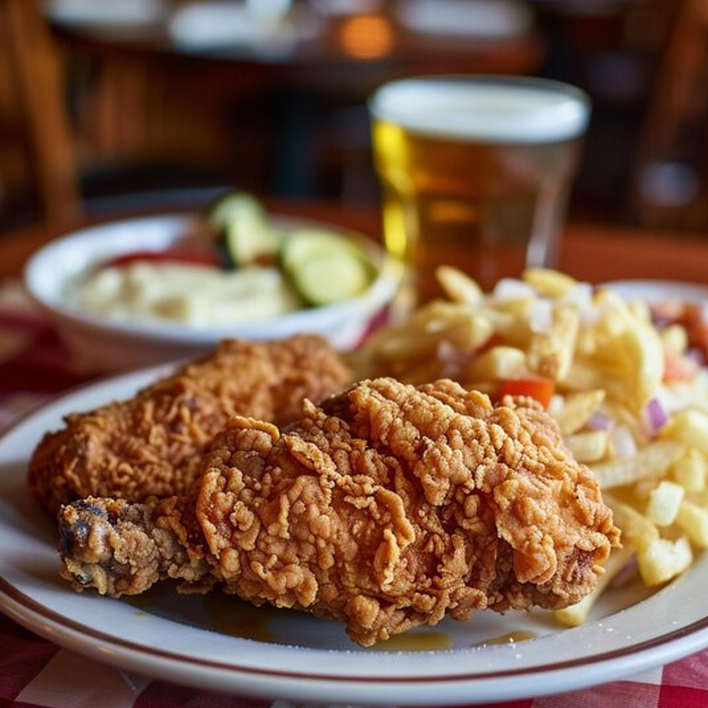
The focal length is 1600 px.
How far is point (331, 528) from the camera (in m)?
0.401
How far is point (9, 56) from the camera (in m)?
0.862
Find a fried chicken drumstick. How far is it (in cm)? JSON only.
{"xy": [383, 510], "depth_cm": 40.3}
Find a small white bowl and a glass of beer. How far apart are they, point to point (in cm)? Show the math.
Small white bowl: at (177, 335), depth ≈ 54.3 cm
Glass of beer: at (475, 174), depth ≈ 61.4 cm
Difference across the image ≈ 12.2 cm
Depth difference = 61.4 - 54.3 = 7.1 cm
Total distance = √(difference across the image² + depth difference²) = √(12.2² + 7.1²) = 14.1 cm
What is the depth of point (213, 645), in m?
0.393
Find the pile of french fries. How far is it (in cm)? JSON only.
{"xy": [600, 406], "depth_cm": 47.2}
